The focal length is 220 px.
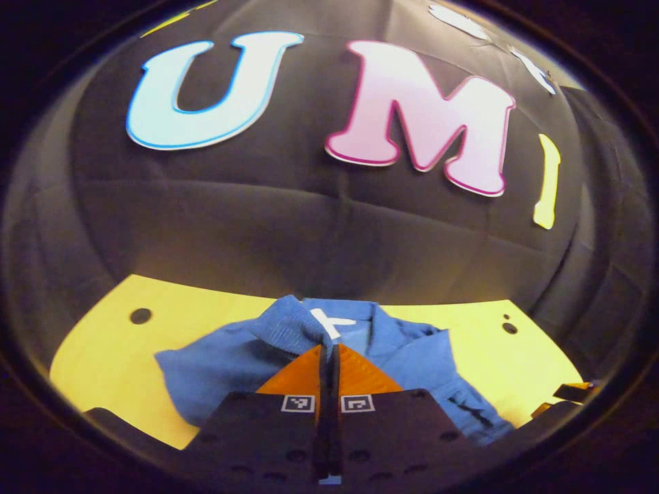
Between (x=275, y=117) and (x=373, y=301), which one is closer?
(x=275, y=117)

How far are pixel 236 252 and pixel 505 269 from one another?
640mm

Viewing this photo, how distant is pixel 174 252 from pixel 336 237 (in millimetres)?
317

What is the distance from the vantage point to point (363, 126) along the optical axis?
283 mm

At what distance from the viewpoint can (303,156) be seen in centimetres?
30.0

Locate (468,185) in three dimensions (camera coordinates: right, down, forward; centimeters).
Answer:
(25.3, -12.9, 32.9)

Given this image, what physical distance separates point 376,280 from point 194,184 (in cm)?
38.6

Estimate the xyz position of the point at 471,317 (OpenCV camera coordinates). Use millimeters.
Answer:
(361, 198, 443)

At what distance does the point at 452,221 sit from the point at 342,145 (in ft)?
0.83

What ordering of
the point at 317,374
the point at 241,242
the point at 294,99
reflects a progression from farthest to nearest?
the point at 241,242 > the point at 294,99 > the point at 317,374

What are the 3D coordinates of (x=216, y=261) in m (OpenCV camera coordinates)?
(-0.211, 0.030, 0.371)

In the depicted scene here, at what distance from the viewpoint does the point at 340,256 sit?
382mm

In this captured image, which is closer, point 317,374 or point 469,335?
point 317,374

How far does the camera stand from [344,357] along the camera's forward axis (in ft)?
0.39

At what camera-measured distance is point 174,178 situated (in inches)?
11.44

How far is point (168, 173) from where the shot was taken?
0.933ft

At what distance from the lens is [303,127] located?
279 millimetres

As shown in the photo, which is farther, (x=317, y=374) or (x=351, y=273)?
(x=351, y=273)

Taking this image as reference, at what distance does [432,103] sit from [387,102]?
0.08m

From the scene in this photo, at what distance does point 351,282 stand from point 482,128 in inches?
16.96

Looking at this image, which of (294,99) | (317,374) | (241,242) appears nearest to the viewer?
(317,374)

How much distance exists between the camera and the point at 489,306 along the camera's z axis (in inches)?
19.23

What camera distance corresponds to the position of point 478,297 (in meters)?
0.48
